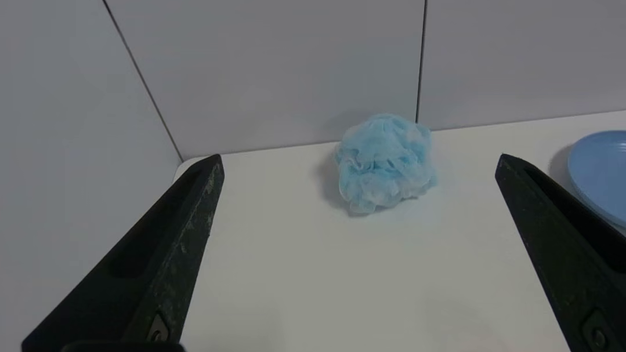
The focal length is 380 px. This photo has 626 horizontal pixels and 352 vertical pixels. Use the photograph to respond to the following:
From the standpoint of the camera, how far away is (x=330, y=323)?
0.410 metres

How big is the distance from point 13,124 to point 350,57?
0.388m

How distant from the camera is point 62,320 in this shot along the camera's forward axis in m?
0.067

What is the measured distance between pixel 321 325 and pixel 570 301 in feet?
1.171

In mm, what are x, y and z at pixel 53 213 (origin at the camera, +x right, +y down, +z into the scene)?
(-251, 36, 370)

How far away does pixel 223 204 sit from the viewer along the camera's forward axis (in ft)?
1.842

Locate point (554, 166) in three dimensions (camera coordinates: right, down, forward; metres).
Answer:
(0.353, -0.014, 0.529)

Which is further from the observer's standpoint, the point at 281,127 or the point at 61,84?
the point at 281,127

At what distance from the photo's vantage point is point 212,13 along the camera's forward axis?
48.1cm

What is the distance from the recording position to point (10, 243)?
32.4 centimetres

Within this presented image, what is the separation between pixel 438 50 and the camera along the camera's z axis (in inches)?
20.49

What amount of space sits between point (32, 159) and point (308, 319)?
31.5 centimetres

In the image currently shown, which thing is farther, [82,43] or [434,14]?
[434,14]

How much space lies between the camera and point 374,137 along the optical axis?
0.467 metres

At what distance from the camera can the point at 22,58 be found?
13.68 inches

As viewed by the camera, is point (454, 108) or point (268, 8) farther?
point (454, 108)

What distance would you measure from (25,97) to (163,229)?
13.86 inches

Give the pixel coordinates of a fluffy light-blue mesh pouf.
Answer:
(383, 161)
